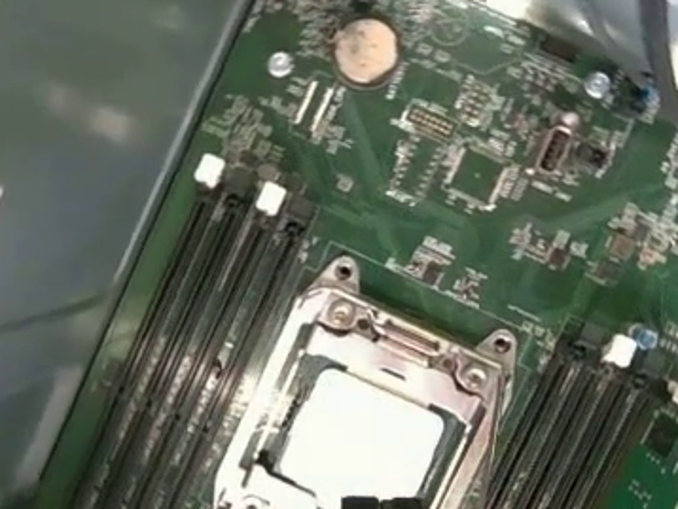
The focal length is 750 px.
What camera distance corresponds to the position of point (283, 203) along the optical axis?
0.231 m

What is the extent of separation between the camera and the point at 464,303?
0.794 feet

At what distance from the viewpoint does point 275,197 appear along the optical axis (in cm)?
22.5

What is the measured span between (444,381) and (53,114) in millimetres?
142

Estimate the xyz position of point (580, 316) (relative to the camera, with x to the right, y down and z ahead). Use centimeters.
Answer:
(7.7, 2.0, 24.1)

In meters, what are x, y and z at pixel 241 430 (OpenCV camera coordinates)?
(-0.032, 0.057, 0.245)

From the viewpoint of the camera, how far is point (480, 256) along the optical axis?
0.241 meters

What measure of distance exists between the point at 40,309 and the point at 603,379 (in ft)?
0.547

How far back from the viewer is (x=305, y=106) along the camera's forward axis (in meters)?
0.240

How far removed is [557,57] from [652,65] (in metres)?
0.039

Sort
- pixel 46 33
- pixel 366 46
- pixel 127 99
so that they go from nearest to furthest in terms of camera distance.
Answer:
pixel 46 33 → pixel 127 99 → pixel 366 46

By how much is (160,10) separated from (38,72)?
0.160ft

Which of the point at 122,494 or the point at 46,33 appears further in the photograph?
the point at 122,494

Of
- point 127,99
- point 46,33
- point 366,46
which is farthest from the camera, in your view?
point 366,46

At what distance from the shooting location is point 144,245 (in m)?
0.246

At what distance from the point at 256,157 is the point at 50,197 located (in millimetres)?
87

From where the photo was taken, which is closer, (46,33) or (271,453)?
(46,33)

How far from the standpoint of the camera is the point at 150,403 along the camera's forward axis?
24.6 centimetres

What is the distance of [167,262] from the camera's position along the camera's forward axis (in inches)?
9.67

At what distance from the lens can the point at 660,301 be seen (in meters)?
0.239

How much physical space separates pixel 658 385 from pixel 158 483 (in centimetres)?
16.3

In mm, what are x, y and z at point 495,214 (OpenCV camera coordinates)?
(50, -13, 240)

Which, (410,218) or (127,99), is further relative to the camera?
(410,218)
